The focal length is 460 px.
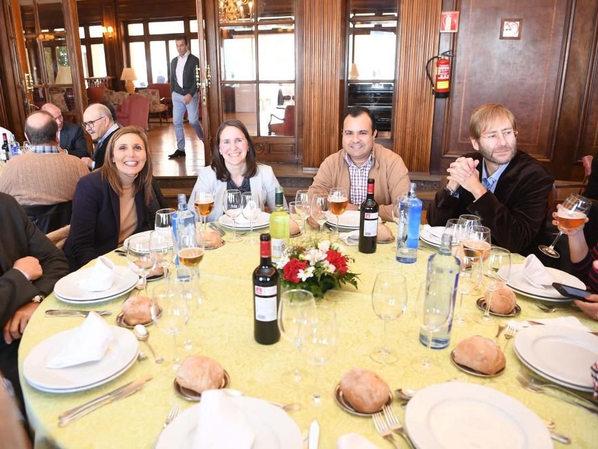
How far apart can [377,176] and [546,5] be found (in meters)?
2.90

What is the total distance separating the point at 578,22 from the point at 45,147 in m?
4.77

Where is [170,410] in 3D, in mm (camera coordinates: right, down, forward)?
(-278, 403, 980)

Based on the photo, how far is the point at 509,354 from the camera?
3.97 feet

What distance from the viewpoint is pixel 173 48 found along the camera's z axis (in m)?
13.0

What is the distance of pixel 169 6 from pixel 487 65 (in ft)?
32.9

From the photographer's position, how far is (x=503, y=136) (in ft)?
7.72

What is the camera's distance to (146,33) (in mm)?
12745

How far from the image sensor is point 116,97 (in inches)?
466

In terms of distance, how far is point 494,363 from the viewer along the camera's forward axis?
3.66ft

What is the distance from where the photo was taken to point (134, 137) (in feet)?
8.21

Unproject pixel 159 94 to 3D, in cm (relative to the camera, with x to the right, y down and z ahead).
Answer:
(-392, -365, 1274)

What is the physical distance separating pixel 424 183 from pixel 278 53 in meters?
2.20

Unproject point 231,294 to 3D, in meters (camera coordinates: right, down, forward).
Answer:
(-0.23, 0.24, 1.54)

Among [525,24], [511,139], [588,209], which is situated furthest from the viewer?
[525,24]

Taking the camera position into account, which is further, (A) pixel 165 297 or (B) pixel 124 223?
(B) pixel 124 223

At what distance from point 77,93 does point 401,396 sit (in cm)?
603

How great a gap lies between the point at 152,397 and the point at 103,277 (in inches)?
24.5

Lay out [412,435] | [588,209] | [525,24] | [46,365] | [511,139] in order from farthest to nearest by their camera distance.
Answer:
1. [525,24]
2. [511,139]
3. [588,209]
4. [46,365]
5. [412,435]

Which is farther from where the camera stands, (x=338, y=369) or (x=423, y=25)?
(x=423, y=25)

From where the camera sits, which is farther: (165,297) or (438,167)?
(438,167)

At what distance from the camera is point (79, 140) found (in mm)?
4779

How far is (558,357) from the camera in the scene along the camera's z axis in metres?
1.16
